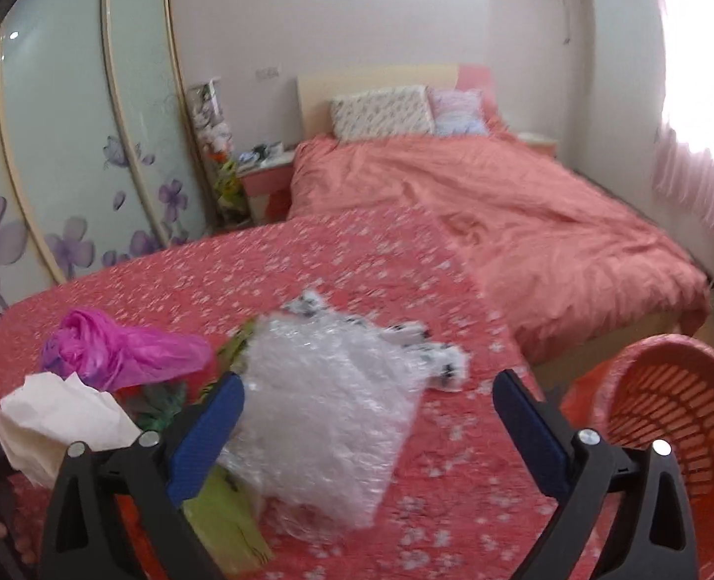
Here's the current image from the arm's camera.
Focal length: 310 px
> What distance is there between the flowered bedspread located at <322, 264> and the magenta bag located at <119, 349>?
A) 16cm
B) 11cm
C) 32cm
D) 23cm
D) 23cm
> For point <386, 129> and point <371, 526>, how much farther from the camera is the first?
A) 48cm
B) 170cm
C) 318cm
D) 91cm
B) 170cm
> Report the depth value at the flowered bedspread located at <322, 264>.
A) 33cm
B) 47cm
A) 33cm
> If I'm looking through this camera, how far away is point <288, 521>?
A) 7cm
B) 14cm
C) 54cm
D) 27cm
B) 14cm
